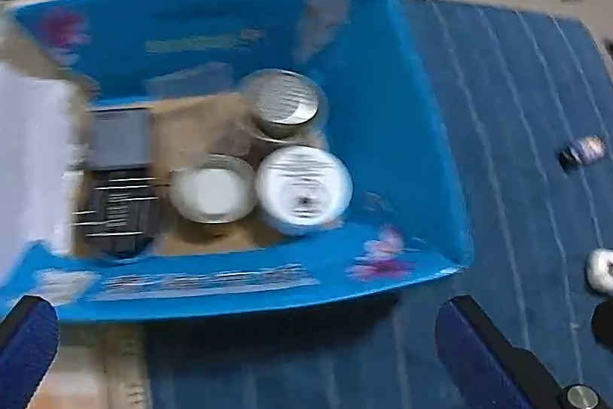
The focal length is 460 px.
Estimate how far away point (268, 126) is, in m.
0.364
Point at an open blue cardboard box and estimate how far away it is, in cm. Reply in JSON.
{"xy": [422, 134], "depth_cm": 32.1}
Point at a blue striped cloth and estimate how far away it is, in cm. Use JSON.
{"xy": [317, 405], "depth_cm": 33.4}
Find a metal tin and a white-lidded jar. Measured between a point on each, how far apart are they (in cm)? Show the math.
Metal tin: at (285, 102), depth ≈ 36.9 cm
White-lidded jar: at (303, 188), depth ≈ 35.9 cm
Offset across the image ≈ 7.0 cm
Depth offset = 36.9 - 35.9 = 1.0 cm
Distance = sqrt(offset across the image^2 + depth offset^2) = sqrt(7.0^2 + 1.0^2) = 7.1 cm
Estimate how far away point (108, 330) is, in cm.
35.0
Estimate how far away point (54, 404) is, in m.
0.322
